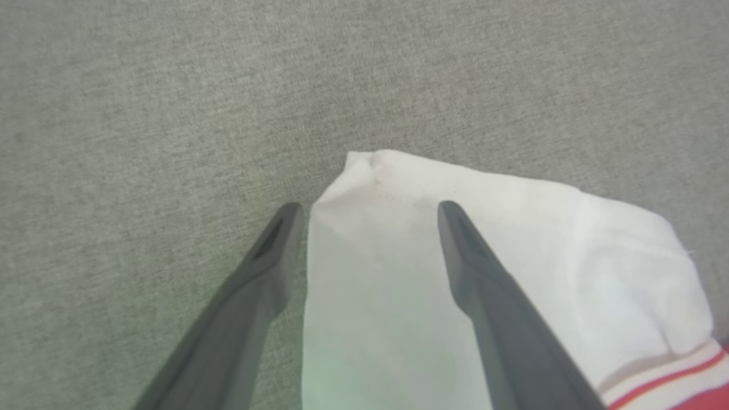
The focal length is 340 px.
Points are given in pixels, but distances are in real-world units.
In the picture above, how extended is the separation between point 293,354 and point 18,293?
101 millimetres

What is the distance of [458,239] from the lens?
8.7 centimetres

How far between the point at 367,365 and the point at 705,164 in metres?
0.17

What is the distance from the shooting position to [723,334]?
0.14 metres

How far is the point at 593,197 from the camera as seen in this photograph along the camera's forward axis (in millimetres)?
136

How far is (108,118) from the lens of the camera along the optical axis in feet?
0.44

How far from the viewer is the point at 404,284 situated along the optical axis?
12.4cm

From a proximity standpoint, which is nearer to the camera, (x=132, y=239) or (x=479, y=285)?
(x=479, y=285)

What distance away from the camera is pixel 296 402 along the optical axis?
0.412 feet

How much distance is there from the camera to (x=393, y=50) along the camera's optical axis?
0.466ft

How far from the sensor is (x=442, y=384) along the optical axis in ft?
0.39

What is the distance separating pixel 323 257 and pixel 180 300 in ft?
0.17

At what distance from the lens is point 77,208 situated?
0.423 feet

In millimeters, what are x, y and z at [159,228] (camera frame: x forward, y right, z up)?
(129, -75, -8)

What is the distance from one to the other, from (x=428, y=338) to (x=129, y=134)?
136mm

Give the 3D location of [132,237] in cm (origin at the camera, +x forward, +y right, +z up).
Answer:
(12.8, -8.5, -1.2)

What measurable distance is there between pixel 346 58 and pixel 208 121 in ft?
0.20

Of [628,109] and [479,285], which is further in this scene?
[628,109]

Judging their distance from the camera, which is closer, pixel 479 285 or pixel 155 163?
pixel 479 285

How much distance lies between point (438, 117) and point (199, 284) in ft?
0.37

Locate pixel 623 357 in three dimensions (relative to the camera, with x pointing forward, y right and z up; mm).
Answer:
(125, 99, -59)
